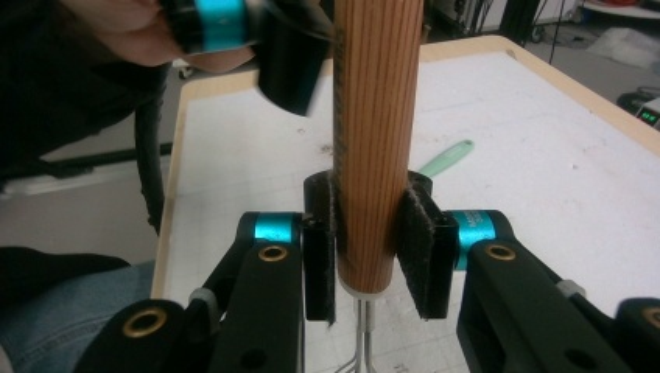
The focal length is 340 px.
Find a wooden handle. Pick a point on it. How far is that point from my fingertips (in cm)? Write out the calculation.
Where the fingertips would meet: pixel (357, 205), depth ≈ 11.2 cm
Wooden handle: pixel (377, 24), depth ≈ 7.0 cm
Ahead = object depth - fingertip depth = 7.0 - 11.2 = -4.2 cm
Right of the fingertips ≈ 0.1 cm
Down from the fingertips ≈ -4.0 cm
Distance = sqrt(ahead^2 + right^2 + down^2) = sqrt((-4.2)^2 + 0.1^2 + (-4.0)^2) = 5.8 cm
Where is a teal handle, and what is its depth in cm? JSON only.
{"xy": [445, 159], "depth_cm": 36.2}
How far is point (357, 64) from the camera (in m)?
0.074
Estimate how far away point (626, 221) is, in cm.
29.9
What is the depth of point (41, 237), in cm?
113.9
